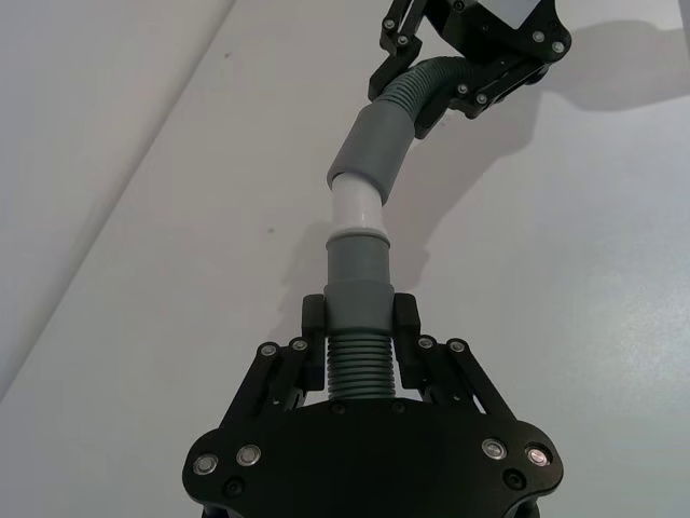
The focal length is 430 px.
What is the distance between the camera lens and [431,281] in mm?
328

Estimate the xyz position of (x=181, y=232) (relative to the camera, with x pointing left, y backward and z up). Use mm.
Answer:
(144, -375, 25)

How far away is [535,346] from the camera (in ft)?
0.973

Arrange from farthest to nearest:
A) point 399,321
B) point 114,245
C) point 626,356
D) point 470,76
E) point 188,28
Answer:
point 188,28 → point 114,245 → point 626,356 → point 470,76 → point 399,321

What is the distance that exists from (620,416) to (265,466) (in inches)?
10.24

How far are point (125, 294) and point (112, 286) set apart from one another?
0.015 metres

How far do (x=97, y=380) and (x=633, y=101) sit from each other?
1.606 ft

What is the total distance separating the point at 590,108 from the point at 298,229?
0.280 metres

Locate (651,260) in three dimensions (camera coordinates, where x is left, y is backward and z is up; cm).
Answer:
(-23.0, -31.3, 0.0)

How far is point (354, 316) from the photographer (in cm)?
15.5

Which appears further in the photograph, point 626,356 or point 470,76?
point 626,356

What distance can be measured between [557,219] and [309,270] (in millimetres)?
203

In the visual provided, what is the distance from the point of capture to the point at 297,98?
47.8 centimetres

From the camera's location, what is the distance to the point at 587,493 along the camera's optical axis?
24.3 centimetres

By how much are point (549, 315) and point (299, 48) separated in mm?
414

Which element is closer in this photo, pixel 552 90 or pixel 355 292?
pixel 355 292

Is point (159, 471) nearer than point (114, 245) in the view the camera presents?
Yes

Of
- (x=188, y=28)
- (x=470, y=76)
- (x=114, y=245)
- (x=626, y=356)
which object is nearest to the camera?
(x=470, y=76)

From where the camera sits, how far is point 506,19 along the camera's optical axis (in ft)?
0.700

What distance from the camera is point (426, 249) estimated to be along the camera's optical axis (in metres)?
0.343

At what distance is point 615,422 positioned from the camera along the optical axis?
0.264m

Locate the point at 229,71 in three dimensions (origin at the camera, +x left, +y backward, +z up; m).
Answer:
(0.140, -0.514, 0.230)

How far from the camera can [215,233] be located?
0.372 meters
